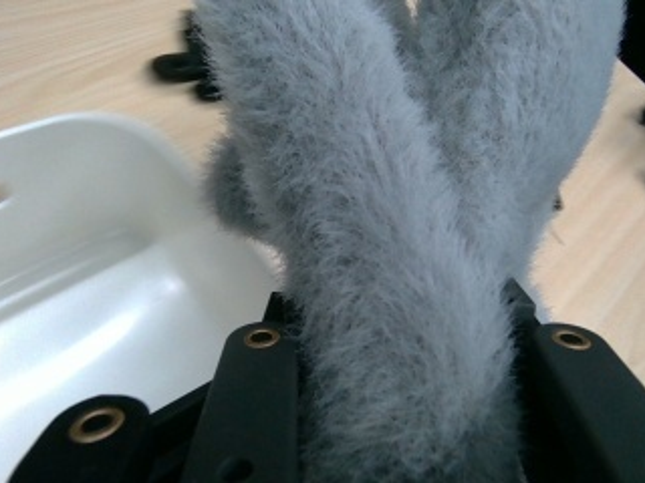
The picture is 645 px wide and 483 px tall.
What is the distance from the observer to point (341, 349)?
72mm

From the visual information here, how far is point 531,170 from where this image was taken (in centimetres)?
8.3

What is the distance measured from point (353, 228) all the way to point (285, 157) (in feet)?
0.059

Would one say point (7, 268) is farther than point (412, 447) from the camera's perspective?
Yes

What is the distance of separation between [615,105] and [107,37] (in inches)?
20.80

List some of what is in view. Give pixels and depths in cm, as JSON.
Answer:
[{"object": "bin", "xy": [53, 272], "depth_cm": 25.8}, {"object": "grey sock", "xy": [408, 230], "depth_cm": 7.4}]

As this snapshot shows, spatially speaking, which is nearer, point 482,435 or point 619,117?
point 482,435

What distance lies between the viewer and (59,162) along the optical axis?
213 millimetres

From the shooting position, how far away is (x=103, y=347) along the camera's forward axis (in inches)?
9.82

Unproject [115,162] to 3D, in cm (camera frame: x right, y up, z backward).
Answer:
(-10.2, 4.0, -22.4)

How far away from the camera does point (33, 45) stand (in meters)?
0.323

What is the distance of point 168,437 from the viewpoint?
67mm

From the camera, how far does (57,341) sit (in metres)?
0.245

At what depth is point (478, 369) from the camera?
0.229ft

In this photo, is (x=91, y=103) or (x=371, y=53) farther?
(x=91, y=103)

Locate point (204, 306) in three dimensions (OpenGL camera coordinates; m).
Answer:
(-0.071, -0.040, -0.272)

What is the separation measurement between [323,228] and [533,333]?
0.134 ft

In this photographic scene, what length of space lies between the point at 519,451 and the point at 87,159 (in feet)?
0.732
